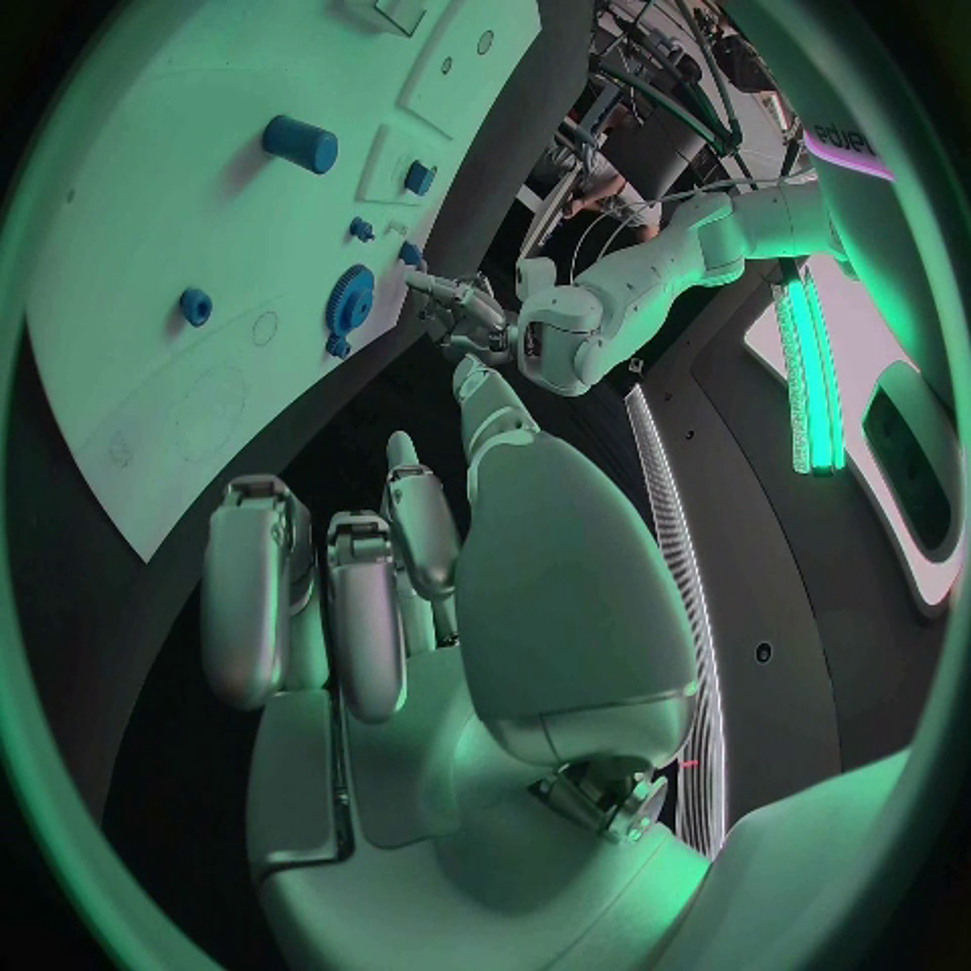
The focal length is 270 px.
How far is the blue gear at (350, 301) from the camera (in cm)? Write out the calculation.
Physical size ≈ 6.0 cm
Opposite edges: (333, 335), (367, 268)
Size in the image = √((367 − 333)² + (335 − 268)²) = 75 px
Distance from the camera = focal length × physical size ÷ size in the image = 270 × 6.0 ÷ 75 = 21.6 cm
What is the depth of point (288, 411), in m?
0.247
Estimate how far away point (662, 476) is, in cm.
177.4
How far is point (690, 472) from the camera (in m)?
1.549
